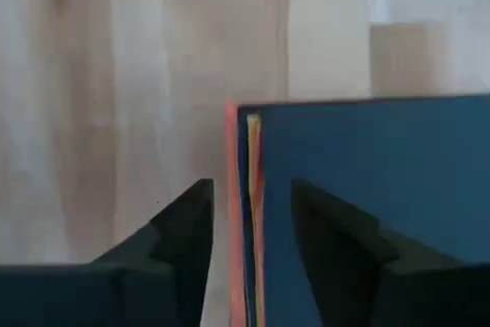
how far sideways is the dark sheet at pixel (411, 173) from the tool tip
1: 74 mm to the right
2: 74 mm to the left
1
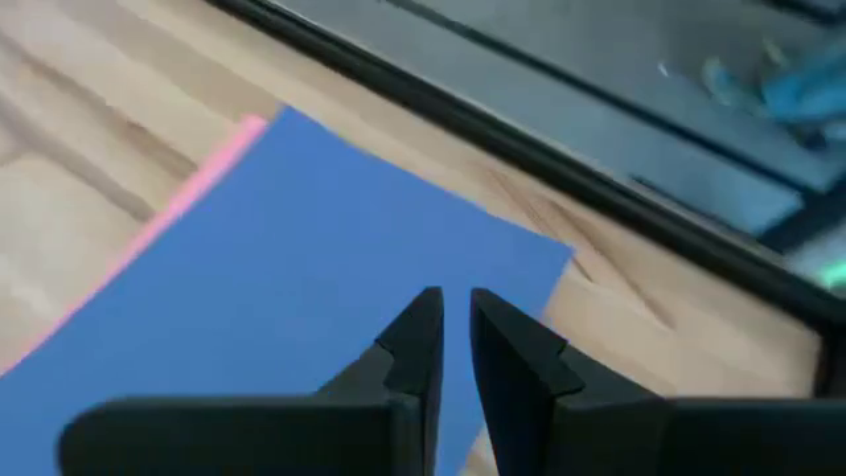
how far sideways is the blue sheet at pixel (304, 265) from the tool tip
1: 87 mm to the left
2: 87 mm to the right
1
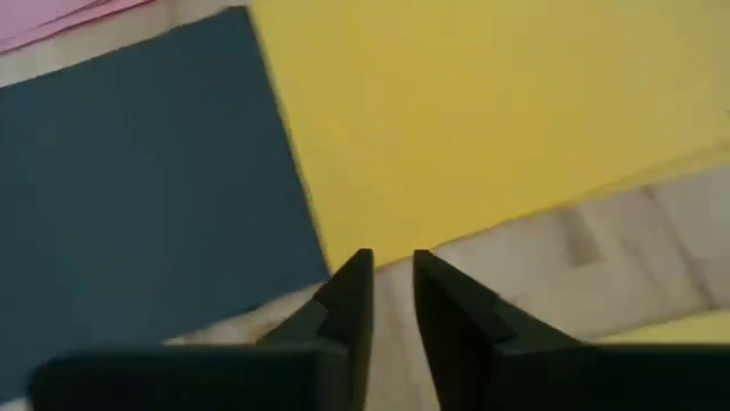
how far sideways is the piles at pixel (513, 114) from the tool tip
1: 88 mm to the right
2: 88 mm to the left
1
